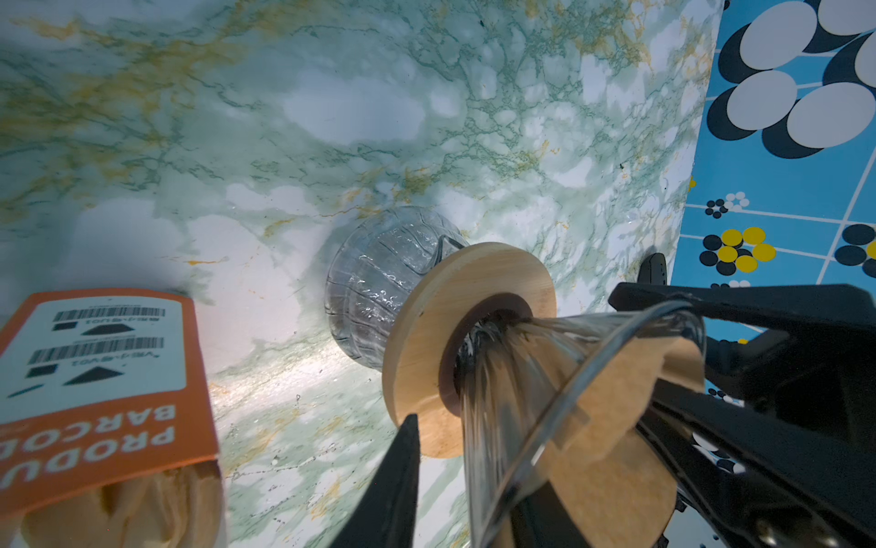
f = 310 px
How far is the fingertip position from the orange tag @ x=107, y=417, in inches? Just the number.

4

